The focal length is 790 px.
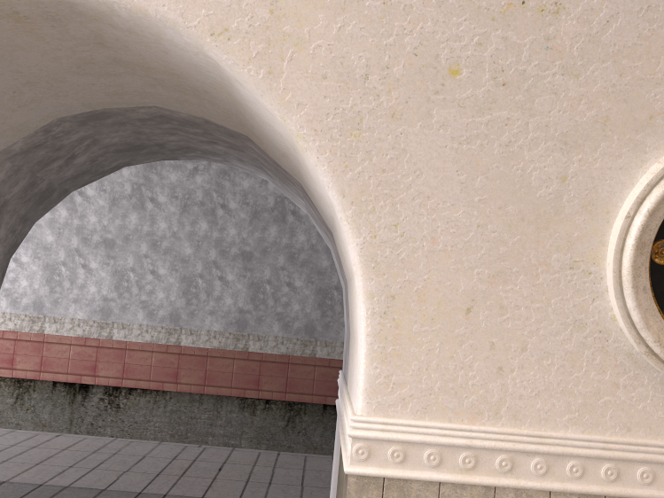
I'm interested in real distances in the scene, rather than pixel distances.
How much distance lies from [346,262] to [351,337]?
58 centimetres

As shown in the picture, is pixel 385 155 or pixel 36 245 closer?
pixel 385 155

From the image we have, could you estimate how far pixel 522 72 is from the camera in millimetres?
3193

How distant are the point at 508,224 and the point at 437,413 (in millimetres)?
903

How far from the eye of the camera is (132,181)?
11.0 meters

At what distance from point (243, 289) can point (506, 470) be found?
331 inches

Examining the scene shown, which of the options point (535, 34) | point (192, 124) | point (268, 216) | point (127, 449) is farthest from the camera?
point (268, 216)

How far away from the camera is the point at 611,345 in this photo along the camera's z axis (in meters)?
3.51

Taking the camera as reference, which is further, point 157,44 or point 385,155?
point 157,44

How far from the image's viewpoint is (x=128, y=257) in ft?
37.9

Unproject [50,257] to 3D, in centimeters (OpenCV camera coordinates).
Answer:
(-411, 12, 1156)

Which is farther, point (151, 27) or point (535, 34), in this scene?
point (151, 27)

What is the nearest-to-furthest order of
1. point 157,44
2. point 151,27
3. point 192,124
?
point 151,27
point 157,44
point 192,124

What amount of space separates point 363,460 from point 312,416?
27.4 ft

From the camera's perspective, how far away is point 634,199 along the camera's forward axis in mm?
3323

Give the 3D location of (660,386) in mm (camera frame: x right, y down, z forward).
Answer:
(1486, 625, 3524)

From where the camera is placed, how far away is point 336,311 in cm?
1164

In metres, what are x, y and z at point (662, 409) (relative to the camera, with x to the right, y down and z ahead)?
(1.50, 0.73, 3.52)

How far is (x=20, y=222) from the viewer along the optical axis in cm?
602

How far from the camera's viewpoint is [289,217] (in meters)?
11.2

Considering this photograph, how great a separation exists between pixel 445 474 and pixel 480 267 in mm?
938

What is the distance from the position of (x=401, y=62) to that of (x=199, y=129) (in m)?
2.46

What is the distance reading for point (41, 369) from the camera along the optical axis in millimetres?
11596
